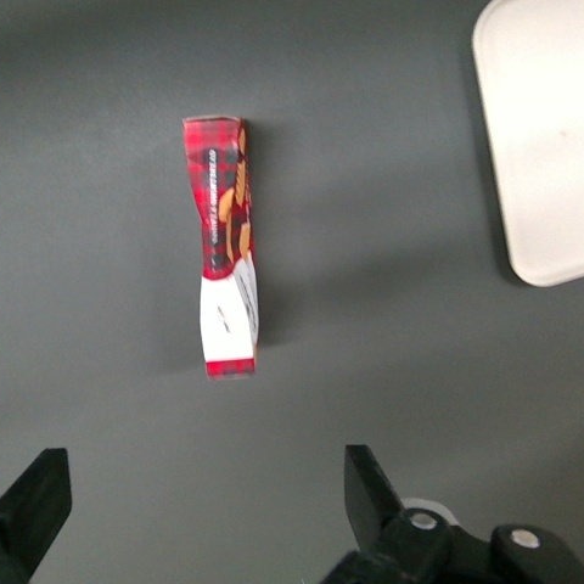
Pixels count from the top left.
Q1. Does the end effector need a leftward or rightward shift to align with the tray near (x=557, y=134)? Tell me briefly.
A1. Relative to the gripper, the tray near (x=557, y=134) is on the right.

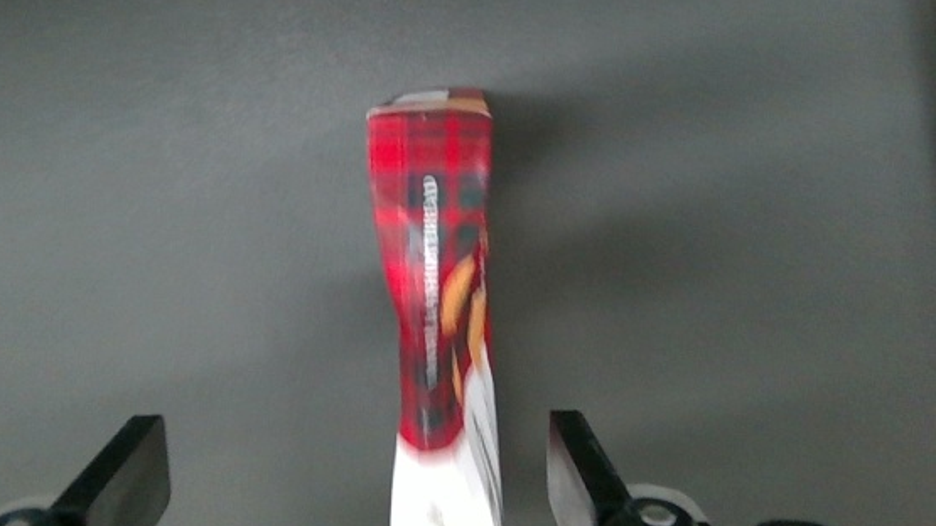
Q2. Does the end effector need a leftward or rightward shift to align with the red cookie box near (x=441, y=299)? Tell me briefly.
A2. Relative to the gripper, the red cookie box near (x=441, y=299) is on the right.

